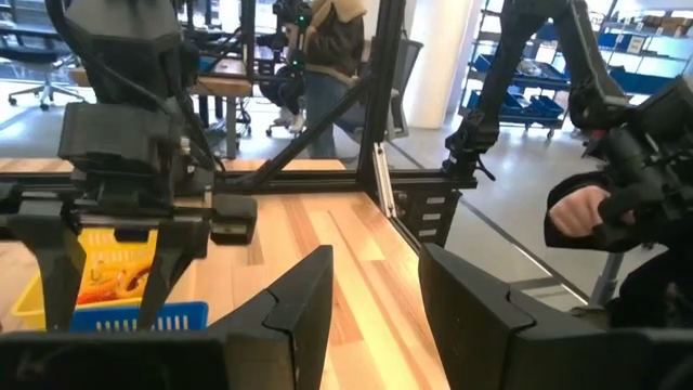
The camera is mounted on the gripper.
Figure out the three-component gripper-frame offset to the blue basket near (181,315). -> 16.5 centimetres left; 15.6 centimetres down; 16.8 centimetres forward
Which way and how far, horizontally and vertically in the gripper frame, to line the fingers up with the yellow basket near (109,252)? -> 30.3 centimetres left; 15.2 centimetres down
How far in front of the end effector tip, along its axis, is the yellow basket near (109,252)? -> 27.9 centimetres
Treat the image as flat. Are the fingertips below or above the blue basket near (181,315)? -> above
